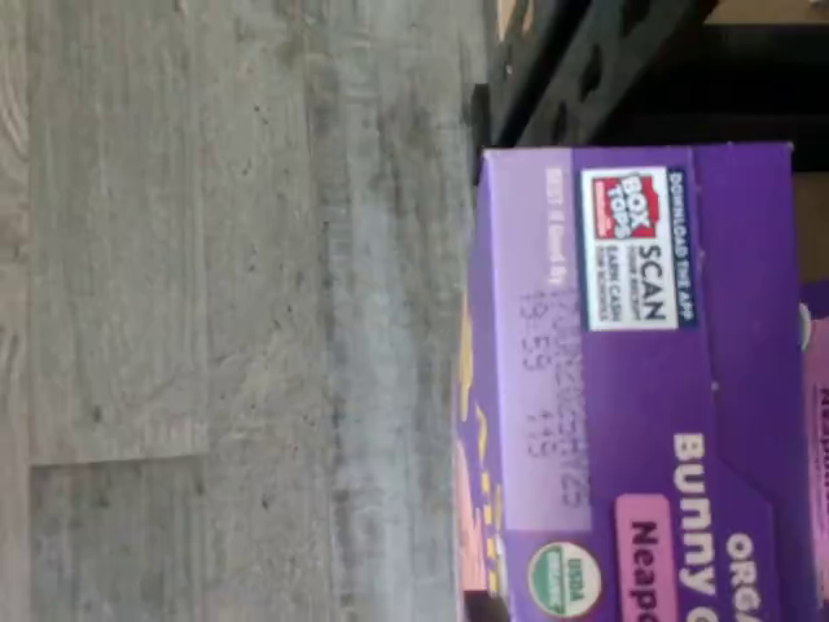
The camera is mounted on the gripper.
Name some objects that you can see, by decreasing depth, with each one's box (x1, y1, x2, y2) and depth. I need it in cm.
1. black metal shelf: [593, 25, 829, 171]; 29.8 cm
2. black metal shelf: [473, 0, 715, 153]; 25.3 cm

